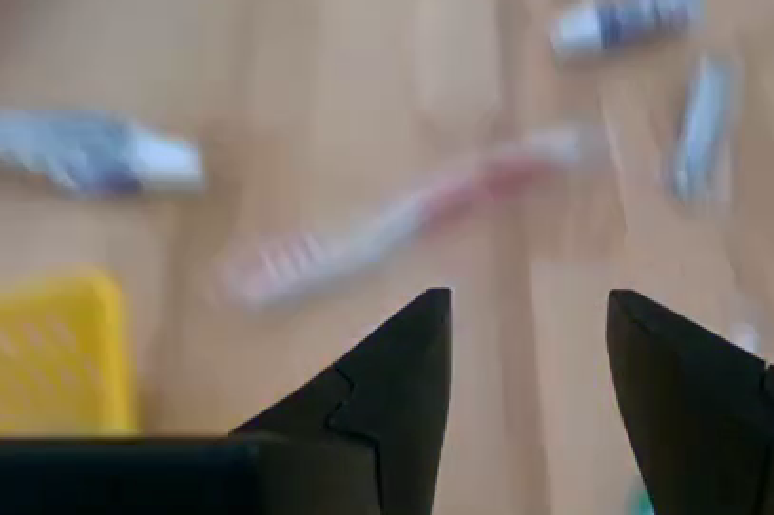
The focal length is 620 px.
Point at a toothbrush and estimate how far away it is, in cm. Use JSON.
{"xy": [309, 259], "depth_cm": 23.8}
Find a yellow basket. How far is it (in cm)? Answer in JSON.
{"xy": [4, 363], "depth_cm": 17.4}
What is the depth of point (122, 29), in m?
0.285
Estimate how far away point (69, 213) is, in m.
0.233
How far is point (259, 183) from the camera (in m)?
0.254
